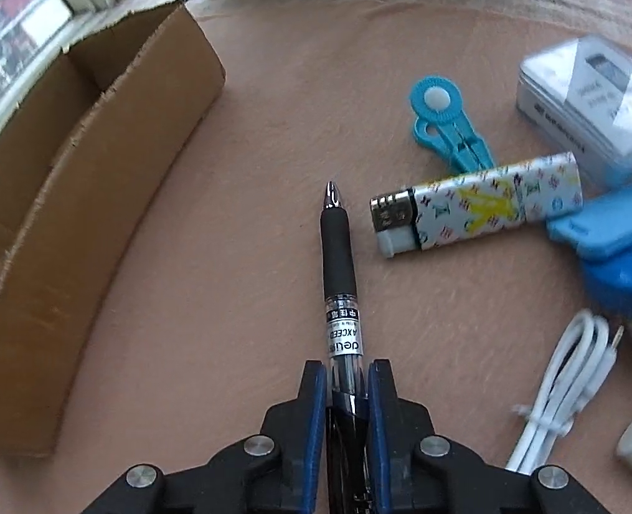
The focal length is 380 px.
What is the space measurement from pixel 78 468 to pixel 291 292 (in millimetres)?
144

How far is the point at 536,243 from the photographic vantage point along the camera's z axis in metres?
0.127

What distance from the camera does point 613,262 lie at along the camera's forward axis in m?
0.094

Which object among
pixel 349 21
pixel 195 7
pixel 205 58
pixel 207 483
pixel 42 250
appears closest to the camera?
pixel 207 483

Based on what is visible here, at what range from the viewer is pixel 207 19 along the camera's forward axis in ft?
0.983

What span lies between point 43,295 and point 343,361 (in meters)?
0.135

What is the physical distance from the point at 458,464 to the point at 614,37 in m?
0.264

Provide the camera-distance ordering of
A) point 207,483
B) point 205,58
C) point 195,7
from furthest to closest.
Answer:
1. point 195,7
2. point 205,58
3. point 207,483

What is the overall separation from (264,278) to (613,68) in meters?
0.188

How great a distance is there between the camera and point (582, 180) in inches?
5.17

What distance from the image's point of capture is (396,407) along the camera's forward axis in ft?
0.293

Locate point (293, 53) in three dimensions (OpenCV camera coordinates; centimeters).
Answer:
(-1.6, -13.0, 22.3)

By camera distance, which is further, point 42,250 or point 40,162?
point 40,162

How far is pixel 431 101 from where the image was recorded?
135mm

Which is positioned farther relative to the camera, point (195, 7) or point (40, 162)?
point (195, 7)

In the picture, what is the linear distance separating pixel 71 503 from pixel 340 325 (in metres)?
0.172

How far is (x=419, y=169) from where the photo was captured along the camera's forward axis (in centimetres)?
15.7

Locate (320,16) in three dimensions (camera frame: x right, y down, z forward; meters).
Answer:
(0.000, -0.173, 0.238)

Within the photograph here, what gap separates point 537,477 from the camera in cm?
5.8

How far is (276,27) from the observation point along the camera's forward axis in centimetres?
24.8

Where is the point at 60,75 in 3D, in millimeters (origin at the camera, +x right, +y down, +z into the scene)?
(-220, -155, 246)

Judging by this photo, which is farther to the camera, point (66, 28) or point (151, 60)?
point (66, 28)

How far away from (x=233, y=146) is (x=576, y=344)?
18.4 cm
